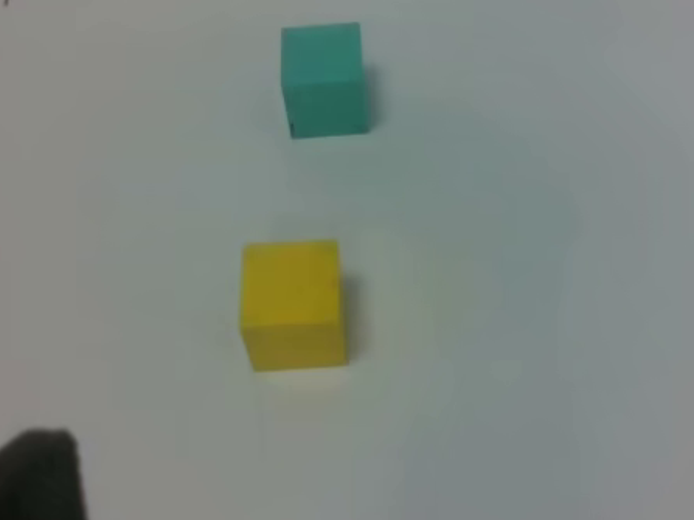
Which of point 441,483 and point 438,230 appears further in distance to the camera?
point 438,230

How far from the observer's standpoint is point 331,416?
1.248ft

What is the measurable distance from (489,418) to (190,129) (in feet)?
0.699

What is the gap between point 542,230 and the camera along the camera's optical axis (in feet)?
1.407

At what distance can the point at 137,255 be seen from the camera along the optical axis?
0.433 m

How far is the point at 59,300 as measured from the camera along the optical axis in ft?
1.380

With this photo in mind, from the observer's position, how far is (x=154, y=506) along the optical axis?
0.362 meters

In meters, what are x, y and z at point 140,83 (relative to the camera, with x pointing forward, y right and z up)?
(0.500, -0.108, 0.093)

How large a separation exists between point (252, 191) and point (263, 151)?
26mm

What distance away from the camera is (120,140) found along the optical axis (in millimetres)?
476

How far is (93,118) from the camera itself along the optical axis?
1.593 feet

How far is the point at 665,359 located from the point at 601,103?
0.148 metres

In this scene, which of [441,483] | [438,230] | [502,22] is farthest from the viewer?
[502,22]

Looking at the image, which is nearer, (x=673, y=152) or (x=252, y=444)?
(x=252, y=444)

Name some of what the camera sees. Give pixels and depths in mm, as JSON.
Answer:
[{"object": "yellow cube", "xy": [292, 306], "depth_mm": 366}]

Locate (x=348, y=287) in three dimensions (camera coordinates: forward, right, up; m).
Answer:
(0.417, 0.001, -0.012)

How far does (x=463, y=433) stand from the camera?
0.372 metres
